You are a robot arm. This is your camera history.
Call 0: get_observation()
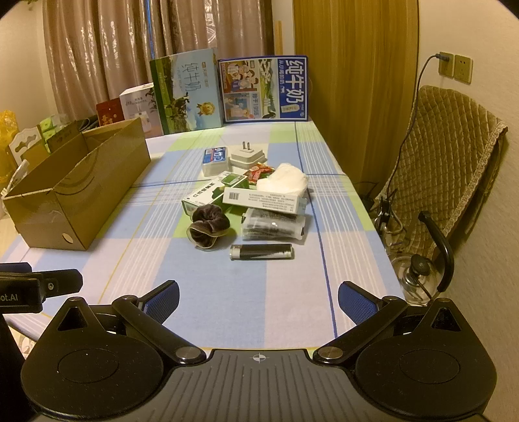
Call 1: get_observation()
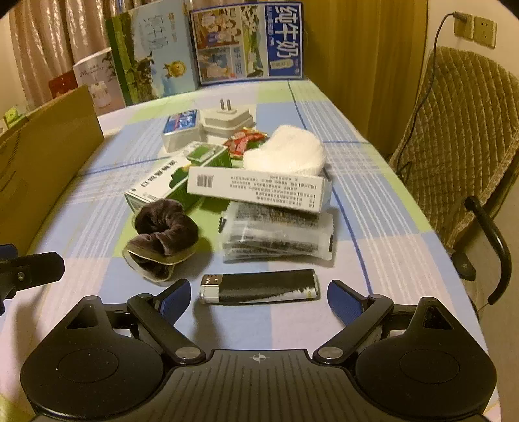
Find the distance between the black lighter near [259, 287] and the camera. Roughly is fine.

About 16 cm

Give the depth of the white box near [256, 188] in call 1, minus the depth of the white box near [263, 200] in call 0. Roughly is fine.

-16 cm

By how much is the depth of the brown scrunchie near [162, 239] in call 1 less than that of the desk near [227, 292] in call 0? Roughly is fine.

11 cm

